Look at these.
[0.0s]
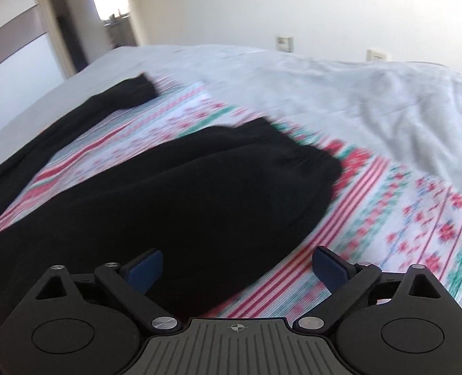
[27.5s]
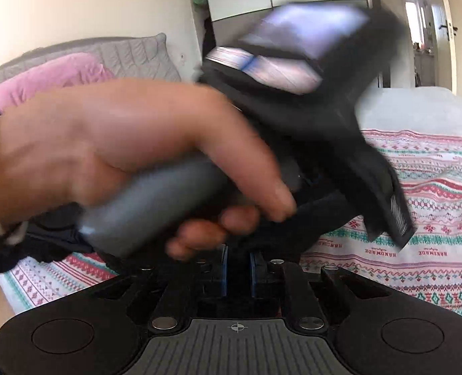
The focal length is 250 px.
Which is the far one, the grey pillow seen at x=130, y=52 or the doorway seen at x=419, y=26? The doorway
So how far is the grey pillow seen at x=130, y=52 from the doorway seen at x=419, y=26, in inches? 151.0 inches
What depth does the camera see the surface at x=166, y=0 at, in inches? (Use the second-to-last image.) 53.1 inches
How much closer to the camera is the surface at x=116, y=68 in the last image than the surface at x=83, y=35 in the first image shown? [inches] 44.1 inches
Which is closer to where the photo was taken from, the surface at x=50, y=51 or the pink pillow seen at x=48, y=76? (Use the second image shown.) The pink pillow seen at x=48, y=76
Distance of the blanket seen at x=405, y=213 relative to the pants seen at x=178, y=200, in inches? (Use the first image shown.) 6.5 inches
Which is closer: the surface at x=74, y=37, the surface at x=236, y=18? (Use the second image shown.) The surface at x=74, y=37
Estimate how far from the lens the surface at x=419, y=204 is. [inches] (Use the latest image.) 11.5 inches
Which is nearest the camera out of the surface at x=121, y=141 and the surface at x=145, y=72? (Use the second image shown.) The surface at x=121, y=141
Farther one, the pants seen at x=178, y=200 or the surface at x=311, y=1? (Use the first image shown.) The surface at x=311, y=1
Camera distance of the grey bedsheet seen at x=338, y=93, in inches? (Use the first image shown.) 10.6 inches
